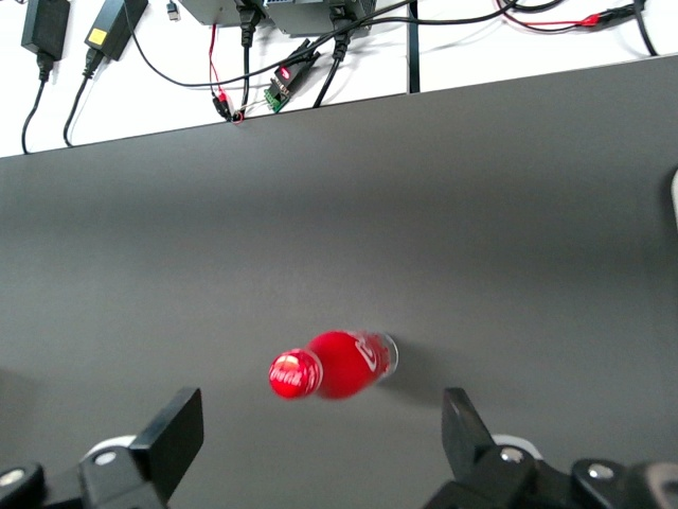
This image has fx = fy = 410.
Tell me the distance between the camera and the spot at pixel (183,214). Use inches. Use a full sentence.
The spot at pixel (183,214) has a depth from the camera of 20.0 inches.
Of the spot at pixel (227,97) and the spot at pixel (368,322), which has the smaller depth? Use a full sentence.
From the camera's viewpoint, the closer of the spot at pixel (227,97) and the spot at pixel (368,322) is the spot at pixel (368,322).
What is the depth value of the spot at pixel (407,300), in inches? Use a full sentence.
In camera coordinates, the spot at pixel (407,300) has a depth of 15.9 inches.
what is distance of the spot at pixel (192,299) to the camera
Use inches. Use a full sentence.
The spot at pixel (192,299) appears at a camera distance of 19.0 inches.
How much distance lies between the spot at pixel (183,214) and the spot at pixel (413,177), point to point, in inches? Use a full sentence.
Taking depth into account, the spot at pixel (183,214) and the spot at pixel (413,177) are 11.3 inches apart.
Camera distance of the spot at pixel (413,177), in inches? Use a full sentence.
Seen from the camera, the spot at pixel (413,177) lies at a depth of 16.6 inches.
